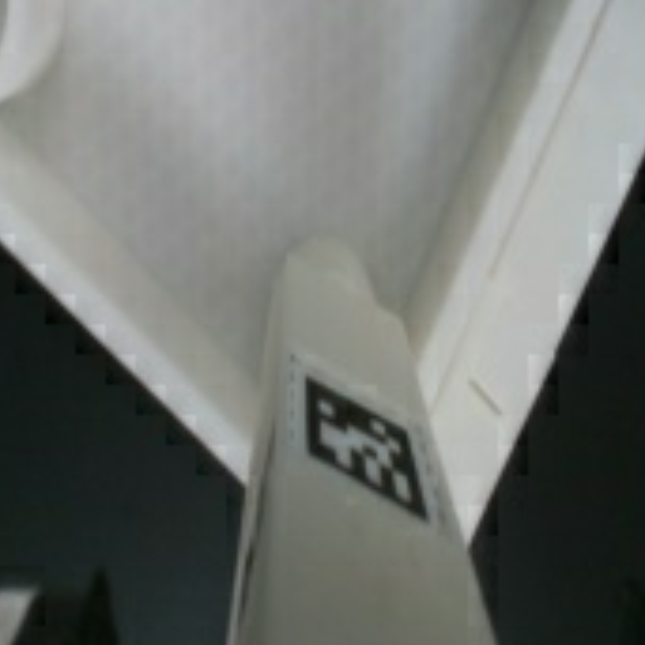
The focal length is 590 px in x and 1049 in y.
Q: Please tell me the depth of the tabletop at (235,167) as seen from the camera.
A: around 16.9 cm
Q: Please give distance of the tabletop at (235,167) from the spot at pixel (43,499).
A: around 8.5 cm
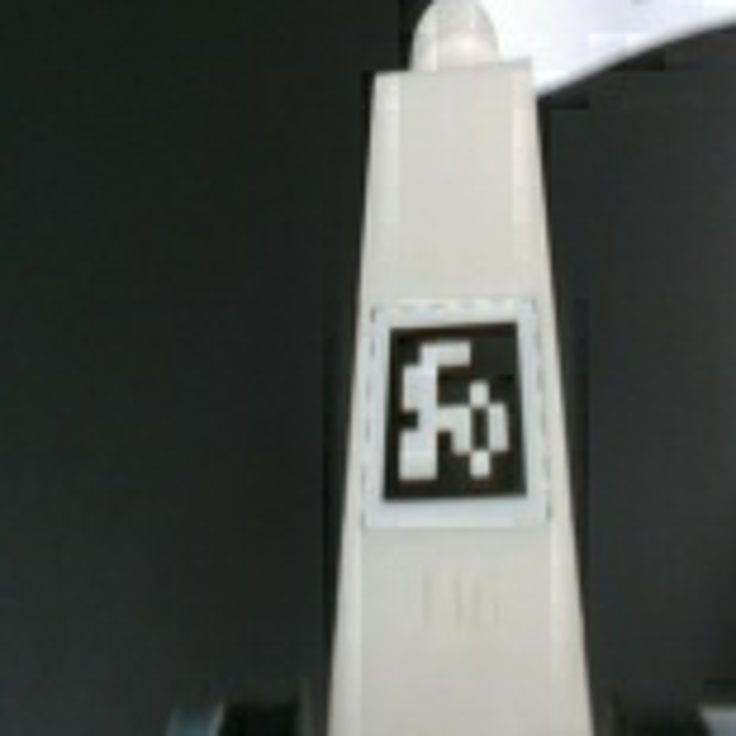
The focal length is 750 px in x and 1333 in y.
Q: Please tell me the depth of the spot at pixel (168,633) as seen from the camera.
A: around 22.1 cm
Q: Please give distance of the spot at pixel (144,263) from the spot at pixel (168,633).
A: around 6.9 cm
